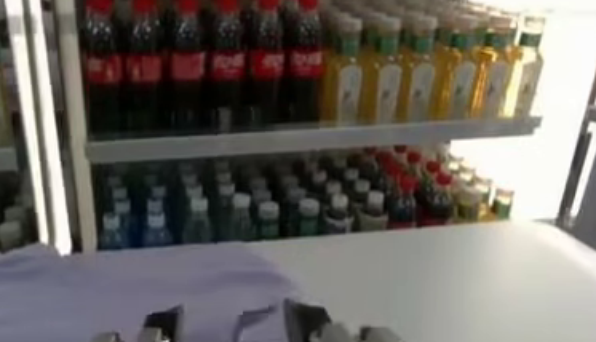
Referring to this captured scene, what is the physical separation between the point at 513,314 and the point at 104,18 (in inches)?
28.96

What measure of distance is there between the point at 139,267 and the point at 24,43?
1.564 feet

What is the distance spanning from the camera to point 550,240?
0.471 meters

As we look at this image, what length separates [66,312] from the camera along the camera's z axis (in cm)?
31.9

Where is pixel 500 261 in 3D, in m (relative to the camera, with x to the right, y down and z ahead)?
(0.156, 0.071, 0.429)

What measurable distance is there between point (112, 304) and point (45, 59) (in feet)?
1.665

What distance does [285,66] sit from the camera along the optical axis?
95.8 centimetres

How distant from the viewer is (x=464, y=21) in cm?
103.1

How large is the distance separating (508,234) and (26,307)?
392 mm

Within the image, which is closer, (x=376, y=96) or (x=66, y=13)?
(x=66, y=13)

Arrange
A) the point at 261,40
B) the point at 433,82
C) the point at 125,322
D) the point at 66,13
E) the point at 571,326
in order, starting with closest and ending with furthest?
the point at 125,322 < the point at 571,326 < the point at 66,13 < the point at 261,40 < the point at 433,82

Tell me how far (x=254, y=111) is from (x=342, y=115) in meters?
0.166

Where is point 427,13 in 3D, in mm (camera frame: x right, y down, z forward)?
(243, -301, 1071)

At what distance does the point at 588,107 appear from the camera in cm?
100.2

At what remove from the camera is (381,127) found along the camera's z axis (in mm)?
1004

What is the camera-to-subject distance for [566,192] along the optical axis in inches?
42.80

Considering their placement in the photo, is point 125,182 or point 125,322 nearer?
point 125,322

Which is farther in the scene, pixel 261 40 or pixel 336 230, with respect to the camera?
pixel 336 230

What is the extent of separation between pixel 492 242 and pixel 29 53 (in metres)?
0.628

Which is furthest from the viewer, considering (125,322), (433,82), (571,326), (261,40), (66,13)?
(433,82)

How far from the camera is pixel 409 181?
1.090m

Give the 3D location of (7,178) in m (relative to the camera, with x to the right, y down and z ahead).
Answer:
(-0.622, 0.013, 1.045)

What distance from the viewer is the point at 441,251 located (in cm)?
43.8
